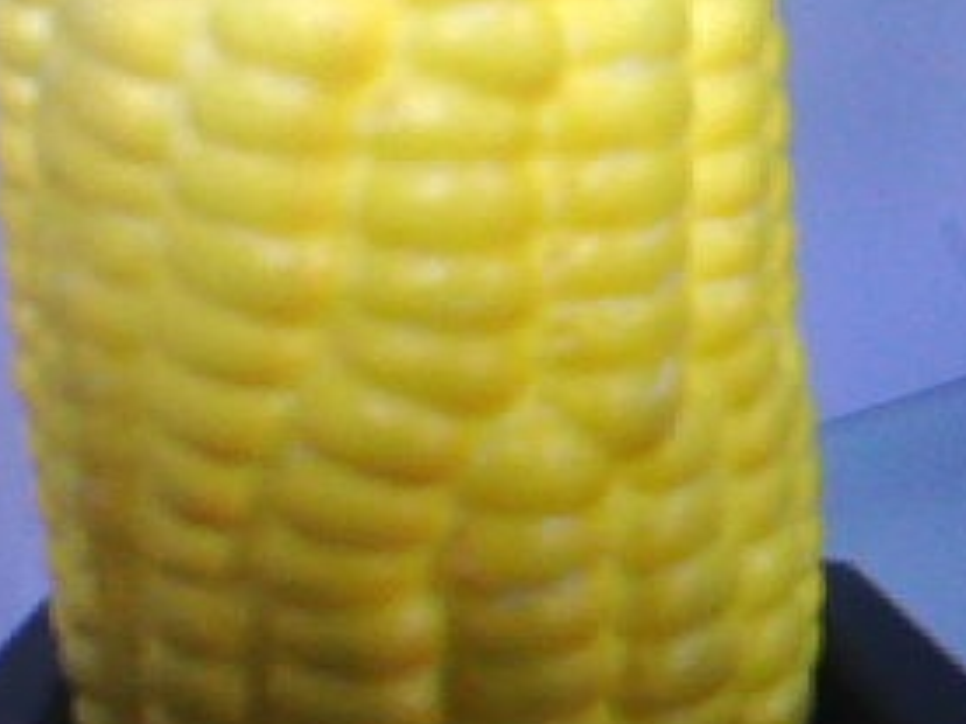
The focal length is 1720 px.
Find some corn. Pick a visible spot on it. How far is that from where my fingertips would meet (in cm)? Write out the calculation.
Where the fingertips would meet: at (455, 703), depth ≈ 12.0 cm
Corn: at (383, 40), depth ≈ 8.1 cm
Forward = object depth − fingertip depth = 8.1 − 12.0 = -3.9 cm
Right of the fingertips ≈ -0.3 cm
Down from the fingertips ≈ -4.1 cm
Distance = √(forward² + right² + down²) = √((-3.9)² + (-0.3)² + (-4.1)²) = 5.7 cm
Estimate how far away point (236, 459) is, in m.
0.087
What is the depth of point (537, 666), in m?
0.090
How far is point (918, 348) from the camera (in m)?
1.184
